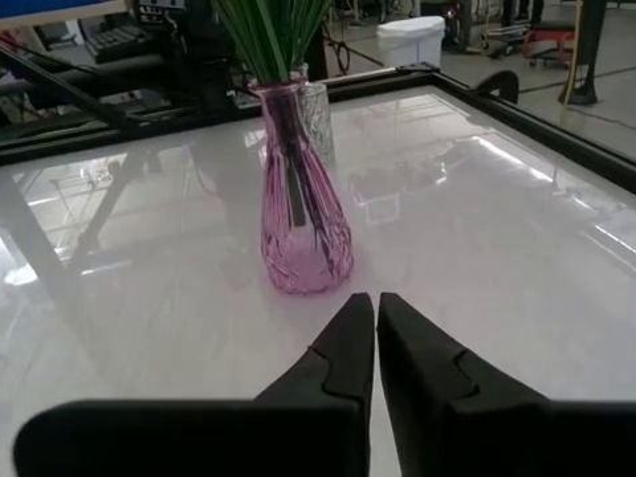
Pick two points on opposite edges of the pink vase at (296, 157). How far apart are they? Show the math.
Actual size ≈ 14.3 cm
Edges: (289, 83), (311, 292)
Size in pixels = √((311 - 289)² + (292 - 83)²) = 210 px
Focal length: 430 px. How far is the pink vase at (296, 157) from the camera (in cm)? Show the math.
Distance from the camera = focal length · actual size / size in pixels = 430 · 14.3 / 210 = 29.3 cm
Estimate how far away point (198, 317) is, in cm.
30.5
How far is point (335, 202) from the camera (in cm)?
30.7
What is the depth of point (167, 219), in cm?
43.7
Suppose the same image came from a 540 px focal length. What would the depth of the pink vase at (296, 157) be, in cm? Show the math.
Distance from the camera = focal length · actual size / size in pixels = 540 · 14.3 / 210 = 36.8 cm
